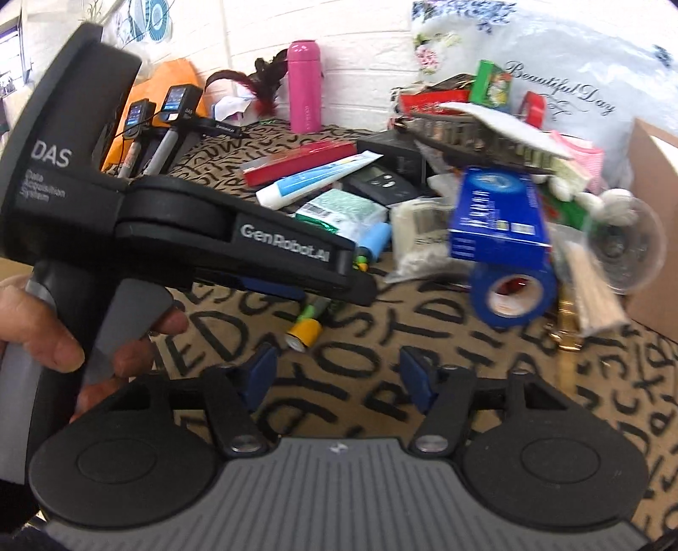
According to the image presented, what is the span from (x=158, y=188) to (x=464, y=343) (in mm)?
177

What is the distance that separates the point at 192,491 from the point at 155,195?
7.5cm

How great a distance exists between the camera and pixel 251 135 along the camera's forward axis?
1.910ft

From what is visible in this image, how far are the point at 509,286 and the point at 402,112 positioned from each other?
25.2 centimetres

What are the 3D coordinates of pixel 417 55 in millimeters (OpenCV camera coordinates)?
(123, -357, 408)

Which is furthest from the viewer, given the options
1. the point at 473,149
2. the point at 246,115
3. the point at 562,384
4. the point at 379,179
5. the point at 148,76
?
the point at 148,76

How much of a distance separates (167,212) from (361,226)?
0.201 m

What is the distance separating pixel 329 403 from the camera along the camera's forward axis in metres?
0.158

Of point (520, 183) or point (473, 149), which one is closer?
point (520, 183)

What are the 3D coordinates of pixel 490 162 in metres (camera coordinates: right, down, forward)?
(0.116, -0.089, 0.213)

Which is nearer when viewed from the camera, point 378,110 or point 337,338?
point 337,338

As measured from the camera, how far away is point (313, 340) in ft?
0.621

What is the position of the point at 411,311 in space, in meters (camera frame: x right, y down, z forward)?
(0.047, 0.023, 0.205)

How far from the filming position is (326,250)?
0.109m

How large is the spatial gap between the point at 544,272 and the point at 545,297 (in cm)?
2.0

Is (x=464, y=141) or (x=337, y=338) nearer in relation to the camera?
(x=337, y=338)

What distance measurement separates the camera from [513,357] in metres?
0.167

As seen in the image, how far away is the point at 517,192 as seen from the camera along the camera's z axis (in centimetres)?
18.3

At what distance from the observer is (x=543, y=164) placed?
0.663ft

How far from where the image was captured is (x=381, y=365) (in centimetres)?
17.5

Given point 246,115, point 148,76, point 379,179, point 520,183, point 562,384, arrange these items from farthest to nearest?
point 148,76 → point 246,115 → point 379,179 → point 520,183 → point 562,384

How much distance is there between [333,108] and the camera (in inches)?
22.97
